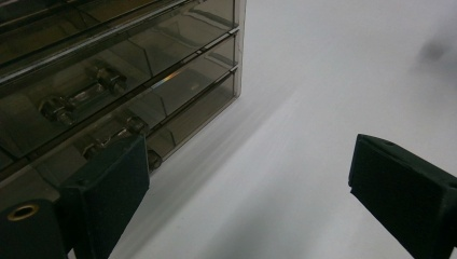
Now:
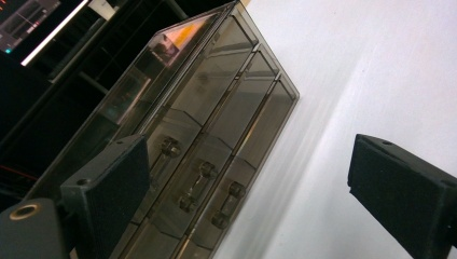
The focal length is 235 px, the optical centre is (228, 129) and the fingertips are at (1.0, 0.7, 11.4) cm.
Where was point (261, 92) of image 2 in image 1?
[210, 76]
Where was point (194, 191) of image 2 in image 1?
[108, 144]
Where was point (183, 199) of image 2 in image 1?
[94, 148]
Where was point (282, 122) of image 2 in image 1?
[215, 112]
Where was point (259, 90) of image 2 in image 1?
[209, 74]
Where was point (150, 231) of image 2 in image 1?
[31, 174]
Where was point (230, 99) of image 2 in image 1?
[180, 72]
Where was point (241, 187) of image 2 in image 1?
[158, 157]
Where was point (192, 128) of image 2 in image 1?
[140, 74]
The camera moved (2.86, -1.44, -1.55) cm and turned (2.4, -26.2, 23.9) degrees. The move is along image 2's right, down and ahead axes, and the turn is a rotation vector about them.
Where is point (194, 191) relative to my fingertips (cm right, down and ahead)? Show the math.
In image 1: (108, 144)
Lens distortion: small
Corrected for the turn = (108, 144) rotated by (-2.4, 26.2, -23.9) degrees = (238, 174)
Parallax in x = 238 − 194 = 44 px
Pixels from centre = 238 − 228 = 10 px
Depth = (focal length × move right − pixels from centre × move ahead) ÷ parallax = (235 × 2.86 − 10 × (-1.55)) ÷ 44 = (672.1 − (-15.5)) ÷ 44 = 687.6 ÷ 44 = 15.6 cm
Right of the camera = (x − centre x) × depth ÷ focal length = (194 − 228) × 15.6 ÷ 235 = -2.3 cm
Down from the camera = (y − centre y) × depth ÷ focal length = (191 − 129) × 15.6 ÷ 235 = 4.1 cm
From the fingertips = (right, down, depth) − fingertips = (-2.3, 4.1, 15.6) − (1.0, 0.7, 11.4) = (-3.3, 3.4, 4.2) cm
Is that point where the fingertips would close? no
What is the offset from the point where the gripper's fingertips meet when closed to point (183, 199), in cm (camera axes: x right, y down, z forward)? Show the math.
In image 1: (94, 148)
Lens distortion: small
Corrected for the turn = (94, 148) rotated by (-2.4, 26.2, -23.9) degrees = (229, 181)
Parallax in x = 229 − 183 = 46 px
Pixels from centre = 229 − 228 = 1 px
Depth = (focal length × move right − pixels from centre × move ahead) ÷ parallax = (235 × 2.86 − 1 × (-1.55)) ÷ 46 = (672.1 − (-1.55)) ÷ 46 = 673.65 ÷ 46 = 14.6 cm
Right of the camera = (x − centre x) × depth ÷ focal length = (183 − 228) × 14.6 ÷ 235 = -2.8 cm
Down from the camera = (y − centre y) × depth ÷ focal length = (199 − 129) × 14.6 ÷ 235 = 4.3 cm
From the fingertips = (right, down, depth) − fingertips = (-2.8, 4.3, 14.6) − (1.0, 0.7, 11.4) = (-3.8, 3.6, 3.2) cm
Is that point where the fingertips would close? no
